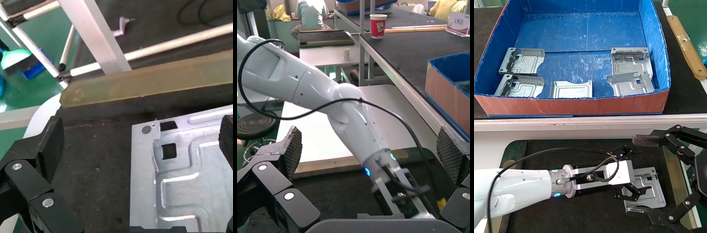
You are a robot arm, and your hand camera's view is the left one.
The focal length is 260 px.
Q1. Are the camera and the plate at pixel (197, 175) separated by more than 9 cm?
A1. Yes

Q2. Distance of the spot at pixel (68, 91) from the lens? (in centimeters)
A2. 31.9 cm

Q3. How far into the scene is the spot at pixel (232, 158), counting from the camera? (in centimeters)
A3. 14.2 cm

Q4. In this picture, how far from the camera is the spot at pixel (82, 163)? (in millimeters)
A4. 250 mm

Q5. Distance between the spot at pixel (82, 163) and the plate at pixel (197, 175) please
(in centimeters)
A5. 10.9 cm

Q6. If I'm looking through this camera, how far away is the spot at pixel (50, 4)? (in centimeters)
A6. 78.7 cm

